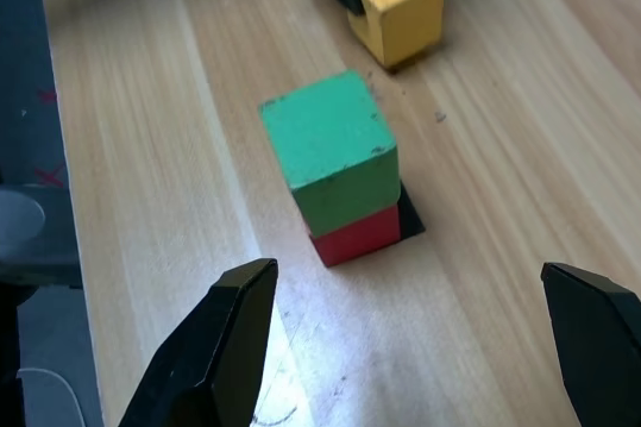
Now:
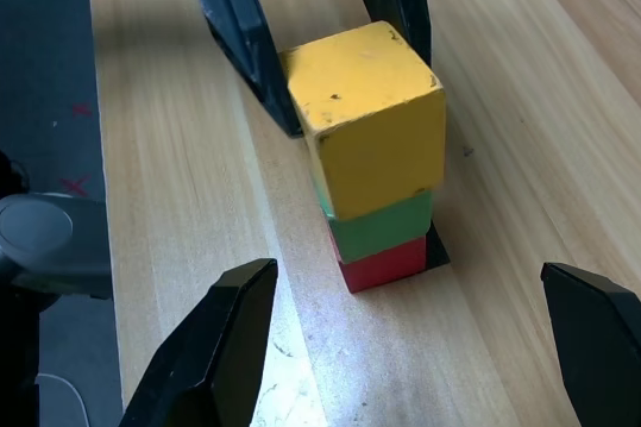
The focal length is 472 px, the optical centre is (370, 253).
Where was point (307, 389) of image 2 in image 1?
[285, 366]
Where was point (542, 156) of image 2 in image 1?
[516, 119]
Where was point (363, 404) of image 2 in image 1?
[342, 379]
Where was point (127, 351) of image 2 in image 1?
[100, 338]
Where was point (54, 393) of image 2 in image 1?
[41, 386]
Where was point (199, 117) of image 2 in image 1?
[162, 94]
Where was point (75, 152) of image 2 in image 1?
[47, 141]
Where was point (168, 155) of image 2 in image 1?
[132, 135]
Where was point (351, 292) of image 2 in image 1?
[326, 266]
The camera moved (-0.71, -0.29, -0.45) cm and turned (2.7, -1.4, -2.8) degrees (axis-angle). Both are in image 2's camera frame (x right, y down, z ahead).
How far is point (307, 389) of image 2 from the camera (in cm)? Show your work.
In image 1: (285, 366)
Lens distortion: small
Corrected for the turn = (285, 366) rotated by (-2.7, 1.4, 2.8) degrees = (290, 385)
Disparity in x = 290 − 307 = -17 px
Pixels from centre = 290 − 370 = -80 px
Depth = (focal length × move right − pixels from centre × move ahead) / disparity = (472 × (-0.71) − (-80) × (-0.45)) / (-17) = (-335.12 − 36) / (-17) = -371.12 / (-17) = 21.8 cm
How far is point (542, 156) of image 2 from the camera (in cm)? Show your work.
In image 1: (516, 119)
Lens distortion: small
Corrected for the turn = (516, 119) rotated by (-2.7, 1.4, 2.8) degrees = (533, 149)
Disparity in x = 533 − 542 = -9 px, too small to triangulate
Depth by eye ≈ 25.9 cm
